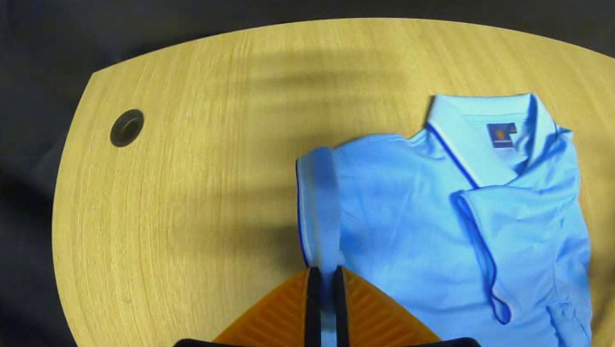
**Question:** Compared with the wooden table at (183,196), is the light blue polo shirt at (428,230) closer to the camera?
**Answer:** yes

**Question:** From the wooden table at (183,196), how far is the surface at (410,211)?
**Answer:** about 22.3 cm

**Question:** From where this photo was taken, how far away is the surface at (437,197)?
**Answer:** about 22.1 cm

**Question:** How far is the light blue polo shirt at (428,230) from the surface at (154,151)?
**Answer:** about 31.2 cm

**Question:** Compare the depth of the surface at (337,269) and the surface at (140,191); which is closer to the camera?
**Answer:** the surface at (337,269)

